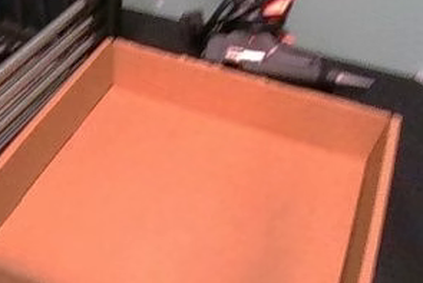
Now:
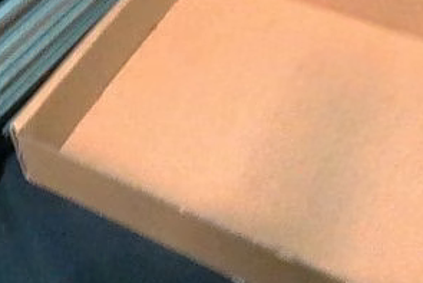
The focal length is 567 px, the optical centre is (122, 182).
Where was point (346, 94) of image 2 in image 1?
[236, 192]
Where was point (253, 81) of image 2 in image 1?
[156, 183]
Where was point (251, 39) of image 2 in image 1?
[155, 146]
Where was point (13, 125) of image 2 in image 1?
out of view
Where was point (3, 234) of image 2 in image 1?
out of view
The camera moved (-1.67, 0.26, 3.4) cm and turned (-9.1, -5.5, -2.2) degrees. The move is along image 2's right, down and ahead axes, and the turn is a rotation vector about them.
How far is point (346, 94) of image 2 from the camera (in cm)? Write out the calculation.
Match in image 1: (236, 192)
Lens distortion: small
Without the rotation = (236, 192) rotated by (9.1, 5.5, 2.2) degrees = (297, 106)
Disparity in x = 297 - 346 = -49 px
Pixels from centre = 297 - 122 = 175 px
Depth = (focal length * move right - pixels from centre * move ahead) / disparity = (567 * (-1.67) - 175 * 3.4) / (-49) = (-946.89 - 595) / (-49) = -1541.89 / (-49) = 31.5 cm
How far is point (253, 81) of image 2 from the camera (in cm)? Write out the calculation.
Match in image 1: (156, 183)
Lens distortion: small
Without the rotation = (156, 183) rotated by (9.1, 5.5, 2.2) degrees = (214, 94)
Disparity in x = 214 - 253 = -39 px
Pixels from centre = 214 - 122 = 92 px
Depth = (focal length * move right - pixels from centre * move ahead) / disparity = (567 * (-1.67) - 92 * 3.4) / (-39) = (-946.89 - 312.8) / (-39) = -1259.69 / (-39) = 32.3 cm
